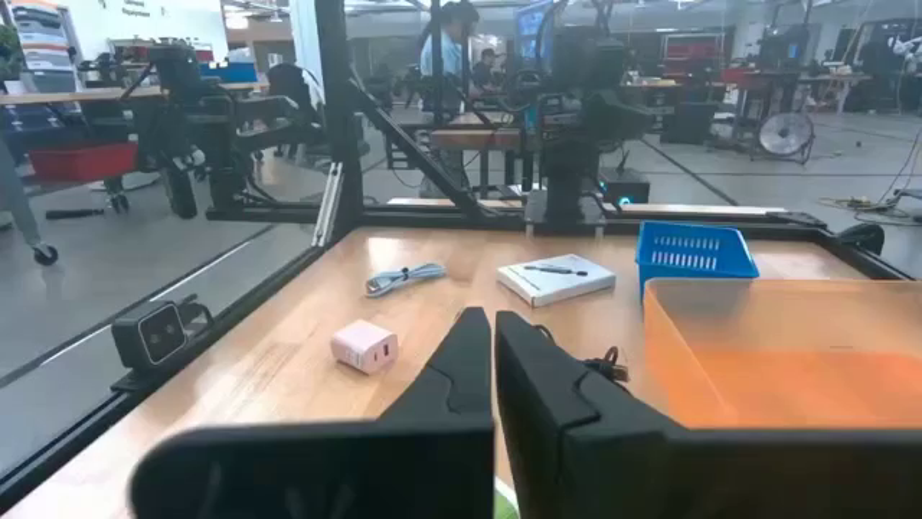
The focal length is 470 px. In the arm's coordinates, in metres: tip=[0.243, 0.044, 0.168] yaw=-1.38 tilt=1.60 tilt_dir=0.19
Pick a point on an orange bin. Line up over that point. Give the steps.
Orange bin: pixel (780, 353)
Spot straight below the gripper: below the picture
Offset right in the picture ≈ 0.273 m
Offset up in the picture ≈ 0.271 m
Picture right, in the arm's axes = (cos(yaw), sin(yaw)) = (cos(-1.38), sin(-1.38)) = (0.190, -0.982)
Picture up, in the arm's axes = (-sin(yaw), cos(yaw)) = (0.982, 0.190)
Move = offset right · picture right + offset up · picture up = 0.273 · (0.190, -0.982) + 0.271 · (0.982, 0.190) = (0.318, -0.217) m
Target = tip + move = (0.243, 0.044) + (0.318, -0.217) = (0.561, -0.173) m
Length of the move = √(0.318² + (-0.217)²) = 0.385 m
Lined up before the move (within 0.02 m)? 0.385 ≥ 0.02, so no
